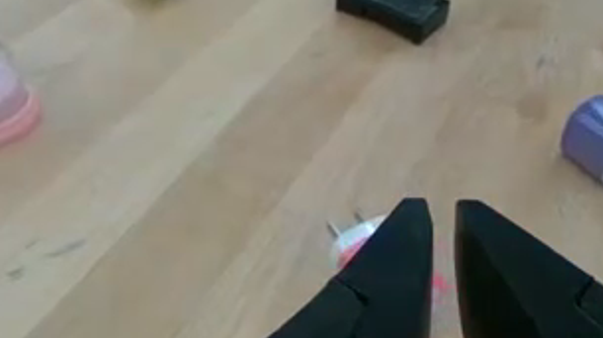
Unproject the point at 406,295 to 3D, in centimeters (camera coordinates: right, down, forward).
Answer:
(1.2, 1.4, 7.2)

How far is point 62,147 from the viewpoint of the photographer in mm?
311

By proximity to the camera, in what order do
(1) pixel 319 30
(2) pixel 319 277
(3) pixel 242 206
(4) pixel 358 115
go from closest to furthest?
(2) pixel 319 277 → (3) pixel 242 206 → (4) pixel 358 115 → (1) pixel 319 30

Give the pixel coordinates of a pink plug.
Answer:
(360, 240)

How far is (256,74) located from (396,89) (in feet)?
0.249

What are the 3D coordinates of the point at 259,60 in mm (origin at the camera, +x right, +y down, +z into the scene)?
(-22, -60, 356)

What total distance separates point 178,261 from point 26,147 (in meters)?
0.102

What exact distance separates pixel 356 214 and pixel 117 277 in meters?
0.098

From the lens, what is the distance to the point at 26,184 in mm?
296

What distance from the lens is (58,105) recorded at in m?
0.333

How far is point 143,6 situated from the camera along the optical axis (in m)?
0.394

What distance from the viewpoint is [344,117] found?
32.2 centimetres

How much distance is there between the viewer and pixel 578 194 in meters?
0.284

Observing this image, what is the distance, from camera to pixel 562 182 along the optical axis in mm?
289

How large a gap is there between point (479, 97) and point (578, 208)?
0.083 meters

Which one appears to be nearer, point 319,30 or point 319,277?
point 319,277

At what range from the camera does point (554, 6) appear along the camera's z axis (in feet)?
1.291

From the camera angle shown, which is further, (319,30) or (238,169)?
(319,30)
